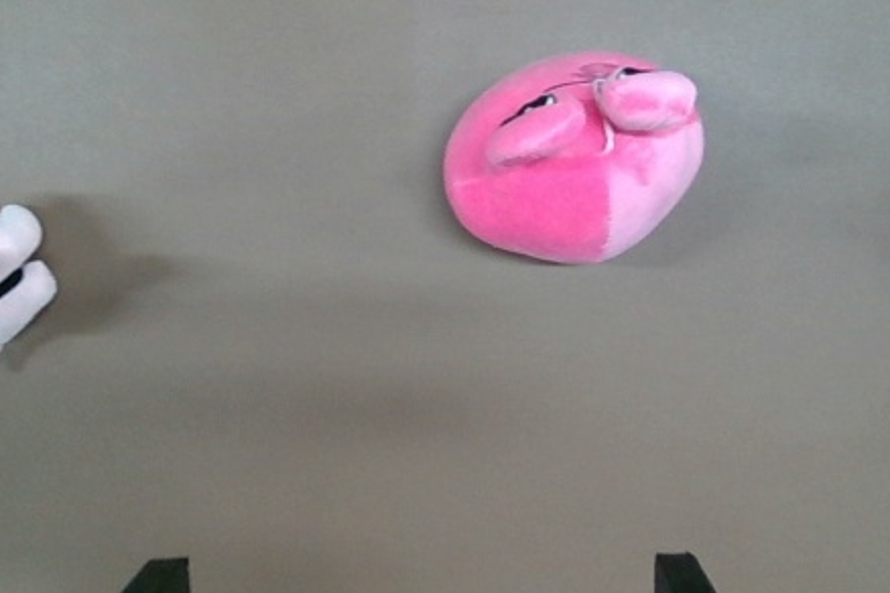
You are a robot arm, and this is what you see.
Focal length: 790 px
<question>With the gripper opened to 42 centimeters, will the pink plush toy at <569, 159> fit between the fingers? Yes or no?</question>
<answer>Yes.</answer>
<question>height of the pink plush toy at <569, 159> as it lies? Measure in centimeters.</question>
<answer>18.2 centimeters.</answer>
